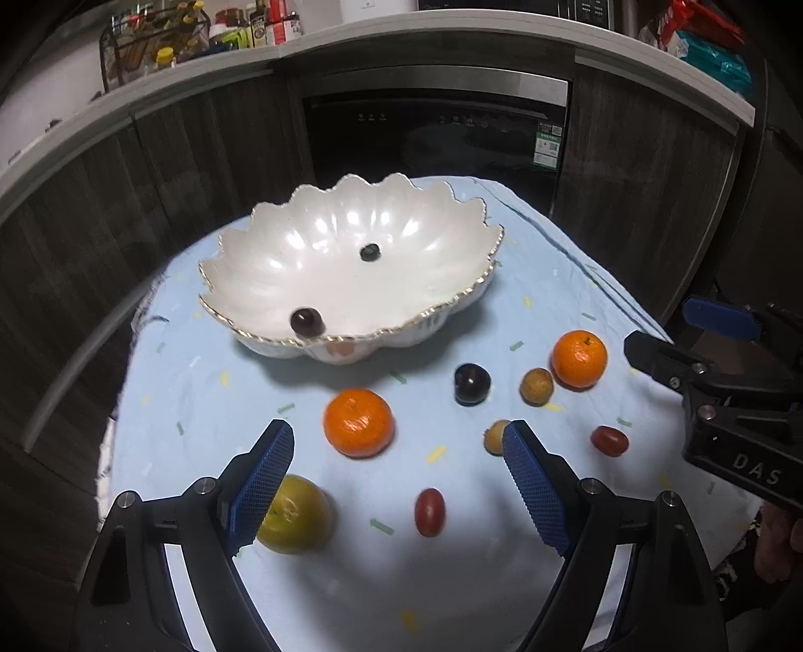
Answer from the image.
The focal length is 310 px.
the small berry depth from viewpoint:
32 centimeters
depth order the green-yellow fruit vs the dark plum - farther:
The dark plum
